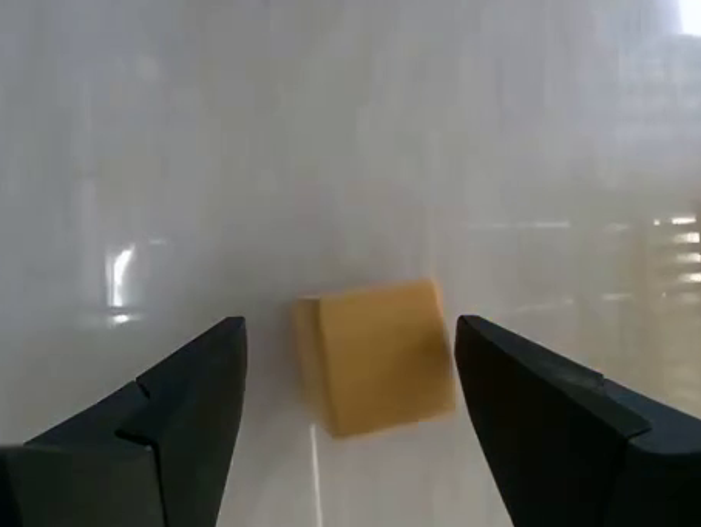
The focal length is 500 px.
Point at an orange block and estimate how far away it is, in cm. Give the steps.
Pixel: (377, 354)
Edge pixels: (362, 288), (387, 428)
Apparent size = √((387 − 362)² + (428 − 288)²) = 142 px
Actual size ≈ 2.8 cm
Distance = focal length × actual size / apparent size = 500 × 2.8 / 142 = 9.9 cm
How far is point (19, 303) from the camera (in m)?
0.119
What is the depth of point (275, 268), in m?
0.132
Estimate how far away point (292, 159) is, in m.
0.136
